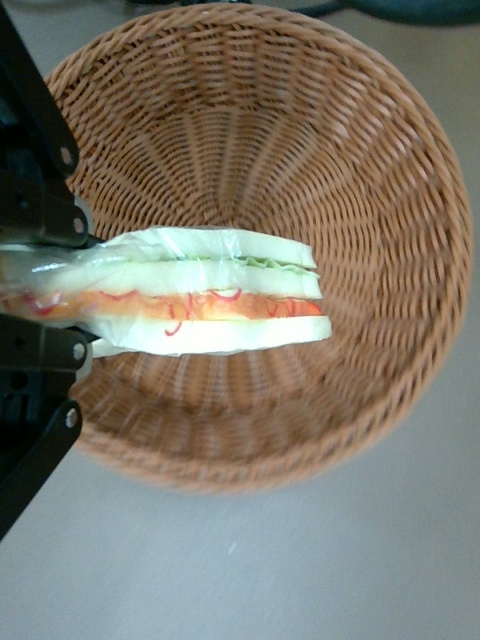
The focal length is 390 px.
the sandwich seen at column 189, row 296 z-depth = 14.1 centimetres
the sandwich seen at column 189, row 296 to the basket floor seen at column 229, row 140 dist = 17.8 centimetres
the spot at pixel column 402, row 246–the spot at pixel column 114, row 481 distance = 25.1 centimetres
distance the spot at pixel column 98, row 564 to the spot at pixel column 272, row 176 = 29.3 centimetres
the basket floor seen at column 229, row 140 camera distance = 27.3 centimetres
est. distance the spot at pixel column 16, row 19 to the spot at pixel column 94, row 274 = 31.8 centimetres
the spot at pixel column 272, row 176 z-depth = 26.9 centimetres
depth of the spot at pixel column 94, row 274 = 12.5 centimetres
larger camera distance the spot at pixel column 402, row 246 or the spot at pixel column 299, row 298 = The spot at pixel column 402, row 246
